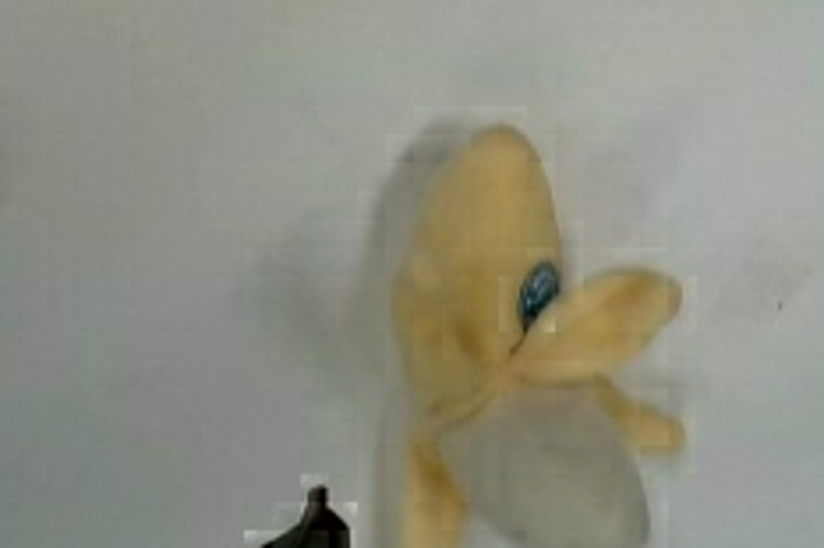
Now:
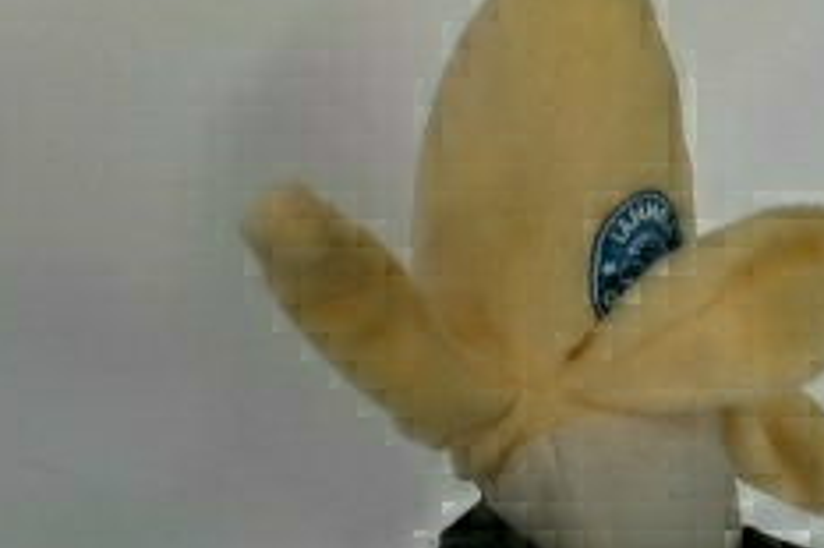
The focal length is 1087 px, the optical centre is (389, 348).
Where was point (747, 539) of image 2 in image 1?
on the gripper
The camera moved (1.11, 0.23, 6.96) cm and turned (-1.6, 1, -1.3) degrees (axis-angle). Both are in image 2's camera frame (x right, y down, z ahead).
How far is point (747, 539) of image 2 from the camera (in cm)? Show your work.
In image 1: it moves with the camera, so can't triangulate
Estimated depth ≈ 15.0 cm
